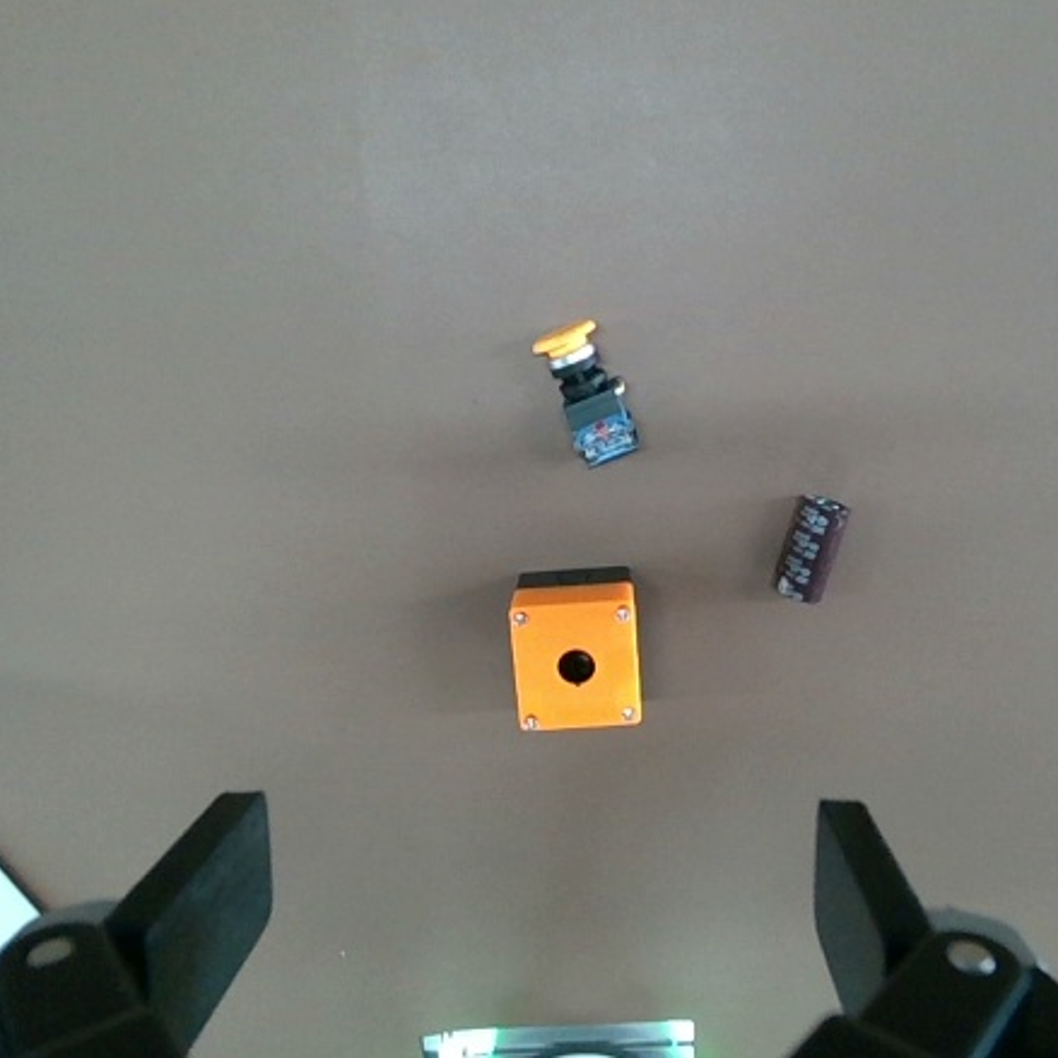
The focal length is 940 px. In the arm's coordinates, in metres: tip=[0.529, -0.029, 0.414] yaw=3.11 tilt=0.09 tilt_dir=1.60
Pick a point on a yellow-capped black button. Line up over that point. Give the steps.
Yellow-capped black button: pixel (589, 396)
Spot straight below the gripper: (584, 448)
Gap right in the picture ~ 0.003 m
Gap up in the picture ~ 0.030 m
Picture right, in the arm's axes = (cos(yaw), sin(yaw)) = (cos(3.11), sin(3.11)) = (-1.000, 0.032)
Picture up, in the arm's axes = (-sin(yaw), cos(yaw)) = (-0.032, -1.000)
Move = gap right * picture right + gap up * picture up = 0.003 * (-1.000, 0.032) + 0.030 * (-0.032, -1.000) = (-0.004, -0.030) m
New position = tip + move = (0.529, -0.029) + (-0.004, -0.030) = (0.525, -0.059) m
Distance to move = sqrt((-0.004)**2 + (-0.030)**2) = 0.030 m
Lined up to begin with (within 0.02 m)? 0.030 >= 0.02, so no
